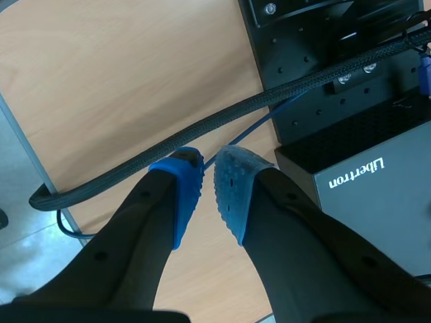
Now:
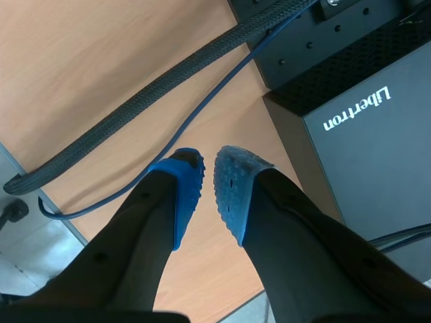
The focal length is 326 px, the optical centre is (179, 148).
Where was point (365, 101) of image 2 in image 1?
[364, 167]
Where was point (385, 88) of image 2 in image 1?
[380, 159]
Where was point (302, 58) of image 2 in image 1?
[311, 122]
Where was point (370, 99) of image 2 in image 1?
[368, 166]
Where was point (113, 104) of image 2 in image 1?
[147, 140]
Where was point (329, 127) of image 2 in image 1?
[333, 185]
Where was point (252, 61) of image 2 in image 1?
[270, 119]
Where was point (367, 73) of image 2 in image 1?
[368, 144]
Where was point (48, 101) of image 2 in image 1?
[90, 130]
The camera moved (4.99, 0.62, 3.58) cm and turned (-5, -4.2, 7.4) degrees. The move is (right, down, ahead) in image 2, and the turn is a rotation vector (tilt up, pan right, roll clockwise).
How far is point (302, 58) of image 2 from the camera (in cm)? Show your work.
Match in image 1: (311, 122)
Lens distortion: small
With the camera's turn undone = (311, 122) rotated by (5, 4.2, -7.4) degrees = (335, 73)
Shift in x = 335 - 302 = 33 px
Pixels from centre = 335 - 179 = 156 px
Depth = (focal length × move right - pixels from centre × move ahead) / shift = (326 × 4.99 - 156 × 3.58) / 33 = (1626.74 - 558.48) / 33 = 1068.26 / 33 = 32.4 cm
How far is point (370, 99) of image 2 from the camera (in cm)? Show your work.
Match in image 1: (368, 166)
Lens distortion: small
With the camera's turn undone = (368, 166) rotated by (5, 4.2, -7.4) degrees = (401, 110)
Shift in x = 401 - 370 = 31 px
Pixels from centre = 401 - 179 = 222 px
Depth = (focal length × move right - pixels from centre × move ahead) / shift = (326 × 4.99 - 222 × 3.58) / 31 = (1626.74 - 794.76) / 31 = 831.98 / 31 = 26.8 cm
